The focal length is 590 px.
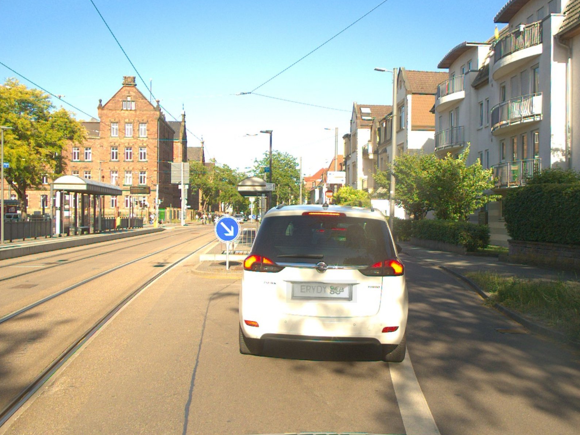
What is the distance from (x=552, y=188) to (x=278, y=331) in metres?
13.2

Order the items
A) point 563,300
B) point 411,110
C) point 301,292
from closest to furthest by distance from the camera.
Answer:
point 301,292 → point 563,300 → point 411,110

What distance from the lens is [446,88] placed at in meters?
36.9

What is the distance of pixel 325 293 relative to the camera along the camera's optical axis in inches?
230

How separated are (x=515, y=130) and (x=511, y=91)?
6.45ft

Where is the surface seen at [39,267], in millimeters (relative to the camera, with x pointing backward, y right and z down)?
(-17336, -7306, 1376)

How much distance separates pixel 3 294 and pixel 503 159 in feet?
82.2

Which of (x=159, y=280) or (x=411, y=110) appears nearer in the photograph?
(x=159, y=280)

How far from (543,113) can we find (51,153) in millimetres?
48182

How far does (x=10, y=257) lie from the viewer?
1981 cm

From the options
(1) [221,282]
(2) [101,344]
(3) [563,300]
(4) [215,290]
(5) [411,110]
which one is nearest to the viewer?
(2) [101,344]

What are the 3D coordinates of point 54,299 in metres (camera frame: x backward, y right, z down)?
(-10.84, -4.30, 1.42)

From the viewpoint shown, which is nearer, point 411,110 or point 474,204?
point 474,204

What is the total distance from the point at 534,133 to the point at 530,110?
1.12 metres

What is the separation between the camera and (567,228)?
1570 centimetres

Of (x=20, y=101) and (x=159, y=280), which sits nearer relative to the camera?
(x=159, y=280)

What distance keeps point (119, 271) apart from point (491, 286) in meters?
9.64

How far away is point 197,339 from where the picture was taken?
7.35 metres

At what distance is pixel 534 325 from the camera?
347 inches

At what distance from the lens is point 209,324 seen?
27.5ft

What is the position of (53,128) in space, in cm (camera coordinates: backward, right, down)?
(-5749, -2288, -819)

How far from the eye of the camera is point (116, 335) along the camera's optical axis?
7.56 meters

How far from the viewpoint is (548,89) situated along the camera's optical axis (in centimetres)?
2505
